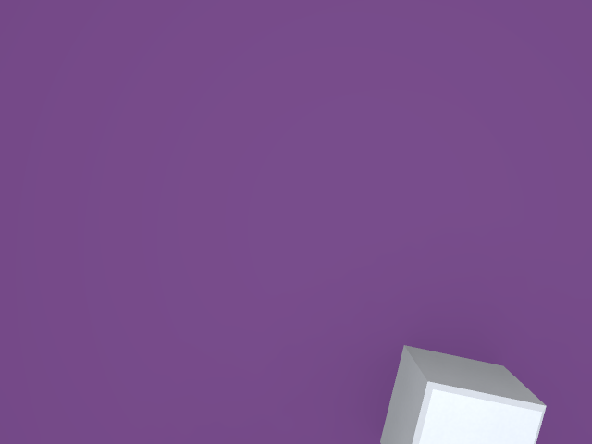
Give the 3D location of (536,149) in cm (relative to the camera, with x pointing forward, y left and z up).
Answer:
(15.3, -6.4, 1.9)

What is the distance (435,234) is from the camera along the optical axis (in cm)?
15.4

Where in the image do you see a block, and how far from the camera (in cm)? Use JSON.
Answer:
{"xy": [459, 402], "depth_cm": 13.0}

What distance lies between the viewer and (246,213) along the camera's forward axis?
0.153 m

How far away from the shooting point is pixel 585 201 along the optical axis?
154mm

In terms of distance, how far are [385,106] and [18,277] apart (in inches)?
4.24

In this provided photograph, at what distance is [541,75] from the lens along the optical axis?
5.93 inches

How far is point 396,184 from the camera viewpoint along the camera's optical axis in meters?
0.153

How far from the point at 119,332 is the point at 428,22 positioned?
0.116m

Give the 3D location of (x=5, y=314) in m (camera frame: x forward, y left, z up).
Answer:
(0.154, 0.078, -0.025)

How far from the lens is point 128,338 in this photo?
0.511 feet

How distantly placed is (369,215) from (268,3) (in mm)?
61

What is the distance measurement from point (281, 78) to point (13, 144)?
0.236 feet

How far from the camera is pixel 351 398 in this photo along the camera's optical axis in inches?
6.25

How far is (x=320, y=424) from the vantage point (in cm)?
15.9
